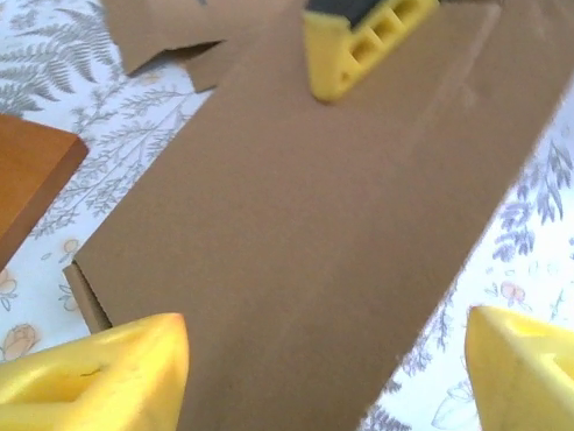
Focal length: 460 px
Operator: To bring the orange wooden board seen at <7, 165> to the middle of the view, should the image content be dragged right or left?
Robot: right
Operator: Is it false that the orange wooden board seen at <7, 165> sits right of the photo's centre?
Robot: yes
